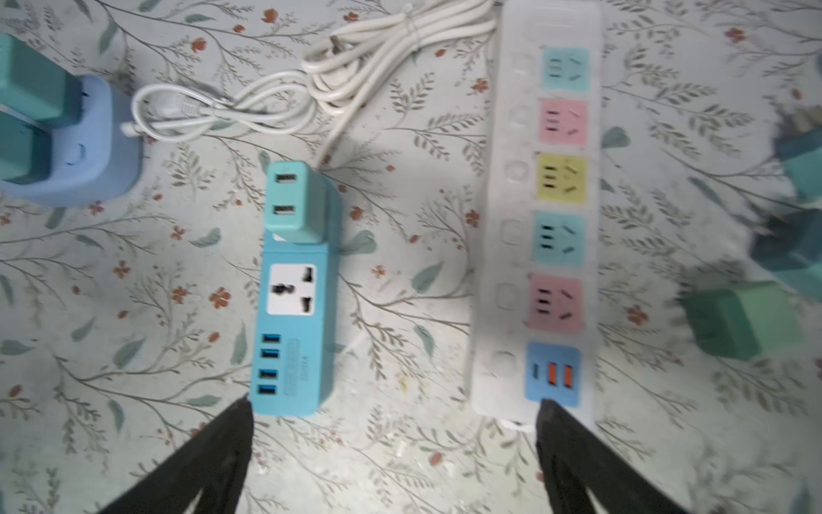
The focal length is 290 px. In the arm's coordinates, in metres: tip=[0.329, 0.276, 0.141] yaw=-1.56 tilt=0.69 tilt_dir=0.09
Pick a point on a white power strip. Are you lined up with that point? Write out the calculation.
White power strip: pixel (538, 223)
Going straight down, the gripper lands at: (405, 360)
Offset right in the picture ≈ 0.097 m
Offset up in the picture ≈ 0.090 m
Picture right, in the arm's axes = (cos(yaw), sin(yaw)) = (cos(-1.56), sin(-1.56)) = (0.011, -1.000)
Picture up, in the arm's axes = (-sin(yaw), cos(yaw)) = (1.000, 0.011)
Move = offset right × picture right + offset up × picture up = 0.097 × (0.011, -1.000) + 0.090 × (1.000, 0.011) = (0.091, -0.096) m
Goal = tip + move = (0.329, 0.276) + (0.091, -0.096) = (0.420, 0.180) m
Length of the move = √(0.091² + (-0.096)²) = 0.132 m
Lined up (within 0.02 m)? 0.132 ≥ 0.02, so no
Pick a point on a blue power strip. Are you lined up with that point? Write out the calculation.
Blue power strip: pixel (291, 320)
Going straight down, the gripper lands at: (405, 360)
Offset right in the picture ≈ -0.077 m
Offset up in the picture ≈ 0.029 m
Picture right, in the arm's axes = (cos(yaw), sin(yaw)) = (cos(-1.56), sin(-1.56)) = (0.011, -1.000)
Picture up, in the arm's axes = (-sin(yaw), cos(yaw)) = (1.000, 0.011)
Move = offset right × picture right + offset up × picture up = -0.077 × (0.011, -1.000) + 0.029 × (1.000, 0.011) = (0.028, 0.077) m
Goal = tip + move = (0.329, 0.276) + (0.028, 0.077) = (0.357, 0.353) m
Length of the move = √(0.028² + 0.077²) = 0.082 m
Lined up (within 0.02 m)? 0.082 ≥ 0.02, so no
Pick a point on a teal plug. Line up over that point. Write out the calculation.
Teal plug: pixel (293, 202)
Going straight down, the gripper lands at: (405, 360)
Offset right in the picture ≈ -0.060 m
Offset up in the picture ≈ 0.092 m
Picture right, in the arm's axes = (cos(yaw), sin(yaw)) = (cos(-1.56), sin(-1.56)) = (0.011, -1.000)
Picture up, in the arm's axes = (-sin(yaw), cos(yaw)) = (1.000, 0.011)
Move = offset right × picture right + offset up × picture up = -0.060 × (0.011, -1.000) + 0.092 × (1.000, 0.011) = (0.091, 0.061) m
Goal = tip + move = (0.329, 0.276) + (0.091, 0.061) = (0.420, 0.337) m
Length of the move = √(0.091² + 0.061²) = 0.110 m
Lined up before moving (within 0.02 m)? 0.110 ≥ 0.02, so no
